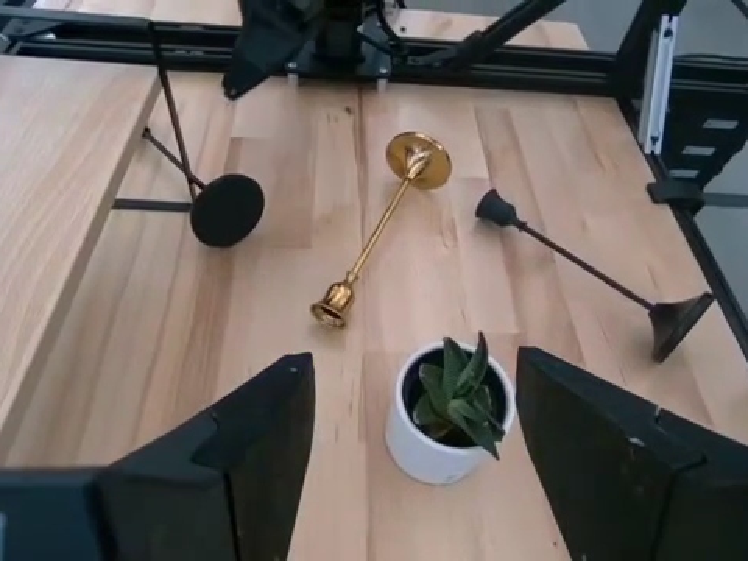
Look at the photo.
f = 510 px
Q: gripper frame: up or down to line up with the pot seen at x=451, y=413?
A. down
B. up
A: A
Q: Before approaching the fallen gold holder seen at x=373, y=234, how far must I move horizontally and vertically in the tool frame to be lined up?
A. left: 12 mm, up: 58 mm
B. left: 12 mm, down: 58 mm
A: B
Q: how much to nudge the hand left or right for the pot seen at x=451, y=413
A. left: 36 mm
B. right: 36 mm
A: B
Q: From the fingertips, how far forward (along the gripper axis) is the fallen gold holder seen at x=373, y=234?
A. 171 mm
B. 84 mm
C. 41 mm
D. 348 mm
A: D
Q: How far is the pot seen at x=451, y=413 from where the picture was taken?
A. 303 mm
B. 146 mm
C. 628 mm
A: A
